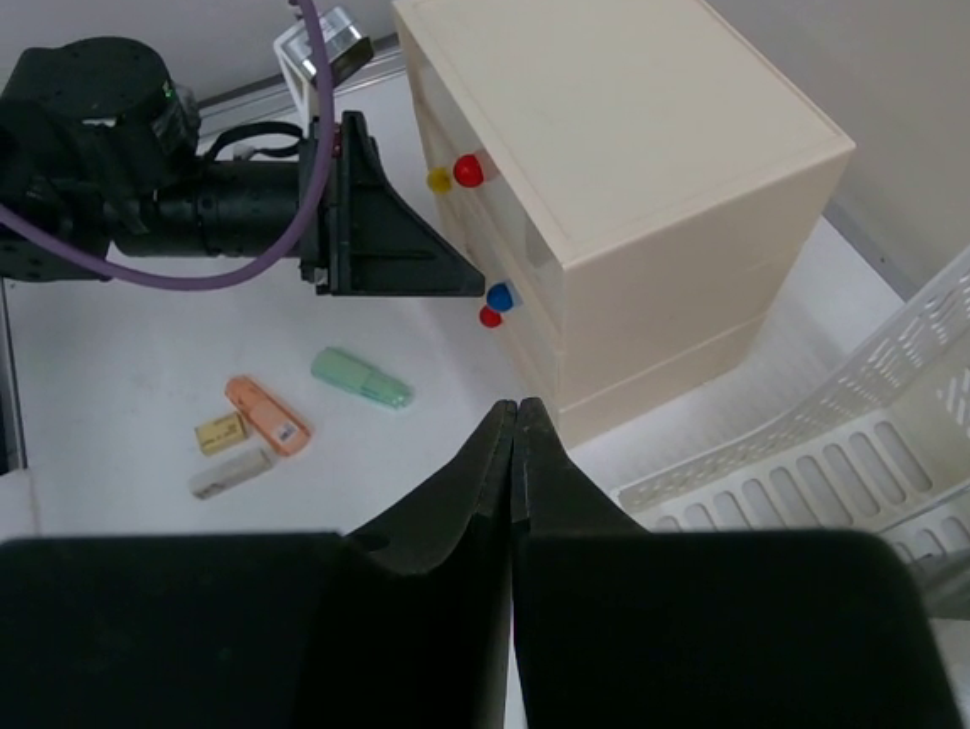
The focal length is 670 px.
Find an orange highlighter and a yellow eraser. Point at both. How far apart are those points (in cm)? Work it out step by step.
Orange highlighter: pixel (276, 423), depth ≈ 50.7 cm
Yellow eraser: pixel (220, 433), depth ≈ 50.4 cm
Gap in the image plane ≈ 4.3 cm
Depth gap = 50.7 - 50.4 = 0.3 cm
Straight-line distance = √(gap in the image plane² + depth gap²) = √(4.3² + 0.3²) = 4.3 cm
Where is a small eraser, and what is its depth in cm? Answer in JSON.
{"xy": [254, 462], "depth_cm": 49.1}
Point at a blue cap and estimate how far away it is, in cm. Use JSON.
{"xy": [501, 301], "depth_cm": 43.4}
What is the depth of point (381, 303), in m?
0.58
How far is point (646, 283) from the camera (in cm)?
34.6
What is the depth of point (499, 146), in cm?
34.1
